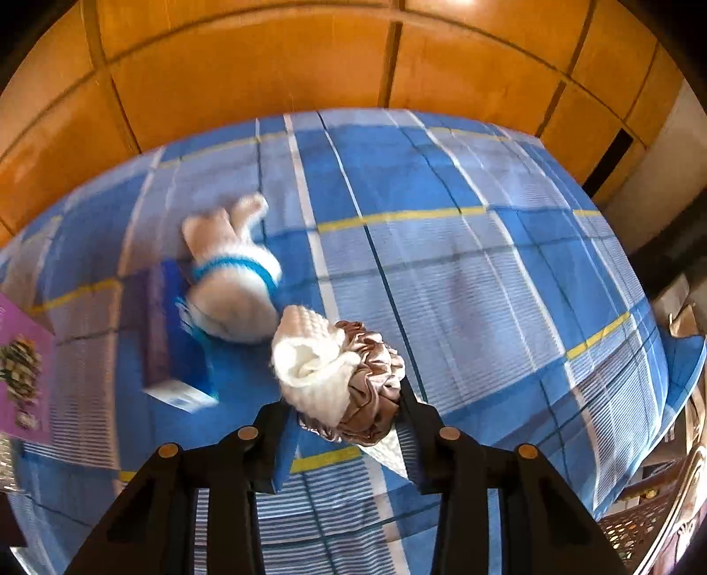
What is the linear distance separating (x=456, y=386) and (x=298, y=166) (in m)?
0.229

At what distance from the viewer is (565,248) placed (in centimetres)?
22.1

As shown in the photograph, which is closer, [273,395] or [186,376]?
[186,376]

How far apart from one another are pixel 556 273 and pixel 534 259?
30mm

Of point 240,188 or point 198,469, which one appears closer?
point 198,469

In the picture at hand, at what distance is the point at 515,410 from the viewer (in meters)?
0.148

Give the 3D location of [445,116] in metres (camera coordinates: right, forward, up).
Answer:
(0.152, 0.321, 0.296)

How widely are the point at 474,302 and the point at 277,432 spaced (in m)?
0.160

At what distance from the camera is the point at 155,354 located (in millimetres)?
101

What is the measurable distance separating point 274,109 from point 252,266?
299 mm

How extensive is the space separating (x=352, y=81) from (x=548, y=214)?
0.311 metres

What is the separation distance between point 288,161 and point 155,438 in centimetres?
26.0

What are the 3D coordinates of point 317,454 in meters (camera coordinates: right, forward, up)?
(-0.016, 0.132, -0.079)

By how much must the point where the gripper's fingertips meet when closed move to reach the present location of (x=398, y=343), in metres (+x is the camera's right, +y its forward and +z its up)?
(0.031, 0.036, 0.015)

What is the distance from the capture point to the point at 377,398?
9.8 centimetres

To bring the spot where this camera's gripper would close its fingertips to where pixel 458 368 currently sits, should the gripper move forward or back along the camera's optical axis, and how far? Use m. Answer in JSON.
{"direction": "forward", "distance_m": 0.031}

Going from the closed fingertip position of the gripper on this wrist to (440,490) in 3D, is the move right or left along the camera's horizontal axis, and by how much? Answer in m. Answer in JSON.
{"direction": "right", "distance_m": 0.026}

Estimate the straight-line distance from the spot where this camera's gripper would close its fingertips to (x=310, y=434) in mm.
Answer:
39

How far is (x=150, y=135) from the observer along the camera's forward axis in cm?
25.2

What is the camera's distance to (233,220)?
0.541 ft

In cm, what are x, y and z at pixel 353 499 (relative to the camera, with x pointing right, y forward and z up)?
(0.3, 12.1, -10.2)

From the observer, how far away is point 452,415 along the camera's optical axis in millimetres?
146

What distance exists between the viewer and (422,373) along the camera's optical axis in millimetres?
157

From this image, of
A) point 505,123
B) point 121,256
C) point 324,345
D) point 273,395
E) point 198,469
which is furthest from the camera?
point 505,123

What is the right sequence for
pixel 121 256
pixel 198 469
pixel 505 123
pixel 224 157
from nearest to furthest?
pixel 198 469 → pixel 121 256 → pixel 224 157 → pixel 505 123

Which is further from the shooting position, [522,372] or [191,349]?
[522,372]

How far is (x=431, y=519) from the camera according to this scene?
0.380 ft
